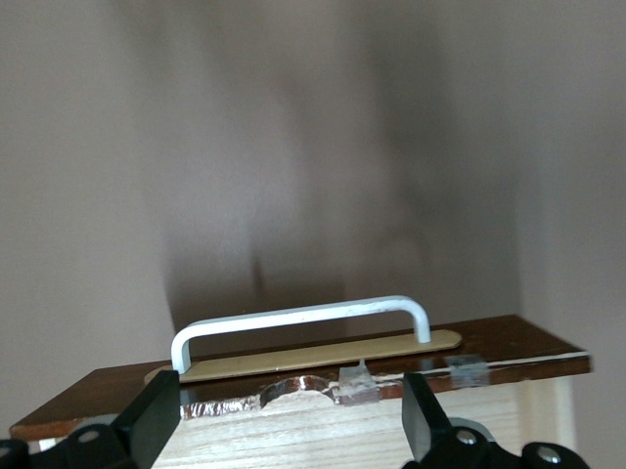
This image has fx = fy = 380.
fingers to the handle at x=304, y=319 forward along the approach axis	82 mm
